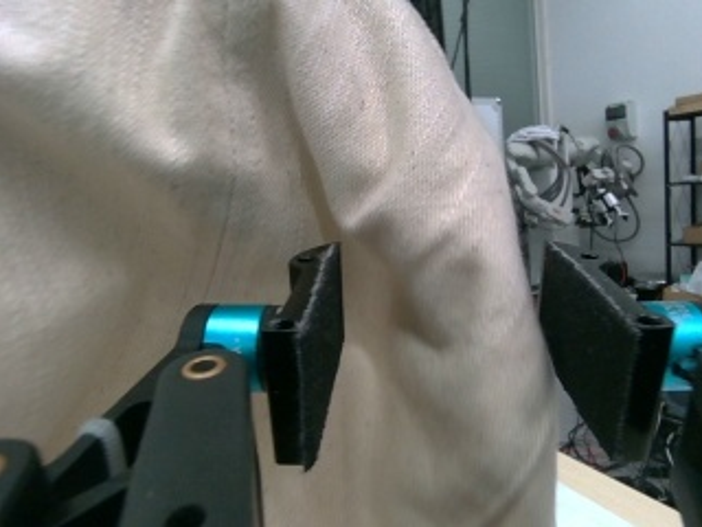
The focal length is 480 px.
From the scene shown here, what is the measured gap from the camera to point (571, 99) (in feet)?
11.000

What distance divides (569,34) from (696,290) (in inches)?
81.30

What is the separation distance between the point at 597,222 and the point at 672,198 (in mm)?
574

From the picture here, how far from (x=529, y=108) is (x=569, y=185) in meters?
0.845

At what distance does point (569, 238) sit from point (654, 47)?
4.298ft

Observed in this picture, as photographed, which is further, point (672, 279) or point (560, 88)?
point (560, 88)

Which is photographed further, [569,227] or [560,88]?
[560,88]

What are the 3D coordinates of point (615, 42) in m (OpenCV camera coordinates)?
(1.776, -1.484, 3.035)

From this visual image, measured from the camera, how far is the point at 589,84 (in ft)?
10.601

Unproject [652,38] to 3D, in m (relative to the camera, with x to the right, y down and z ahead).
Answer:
(1.908, -1.426, 2.834)

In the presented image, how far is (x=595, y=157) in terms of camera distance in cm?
313.4

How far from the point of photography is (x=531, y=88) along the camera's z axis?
3.458 meters

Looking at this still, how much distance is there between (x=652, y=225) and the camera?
9.853 ft

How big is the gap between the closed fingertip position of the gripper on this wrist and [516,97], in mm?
3694

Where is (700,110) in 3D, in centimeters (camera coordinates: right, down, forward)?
(202.4, -88.4, 256.8)

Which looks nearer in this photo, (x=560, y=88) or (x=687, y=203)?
(x=687, y=203)

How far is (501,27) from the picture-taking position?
327.8cm

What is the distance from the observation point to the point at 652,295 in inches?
113.62

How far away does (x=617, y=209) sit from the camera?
2.795m

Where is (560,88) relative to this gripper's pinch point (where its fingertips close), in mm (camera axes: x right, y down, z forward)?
(1544, -1308, 3302)

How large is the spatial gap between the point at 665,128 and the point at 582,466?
2.940 m

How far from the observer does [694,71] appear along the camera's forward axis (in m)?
2.670

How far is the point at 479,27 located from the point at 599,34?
2.728 feet
